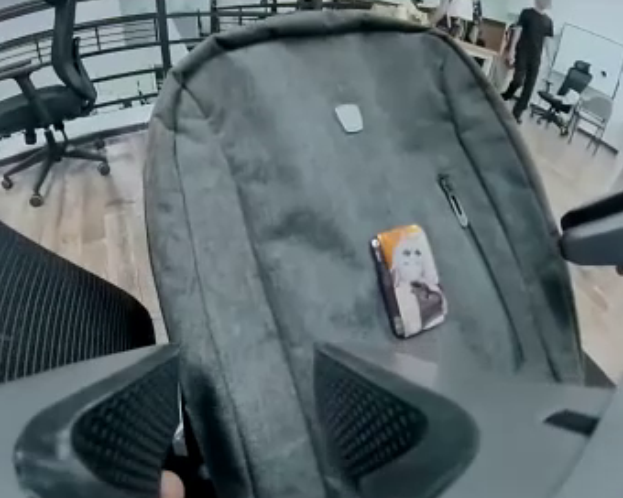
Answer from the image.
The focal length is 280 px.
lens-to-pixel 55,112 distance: 83.3 centimeters.
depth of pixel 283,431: 13.6 centimeters.
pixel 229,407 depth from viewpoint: 12.4 centimeters.
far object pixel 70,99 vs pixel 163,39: Pixel 163,39.
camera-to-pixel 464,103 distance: 21.7 centimeters.
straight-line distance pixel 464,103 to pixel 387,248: 15.4 centimeters.
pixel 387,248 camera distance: 19.0 centimeters.
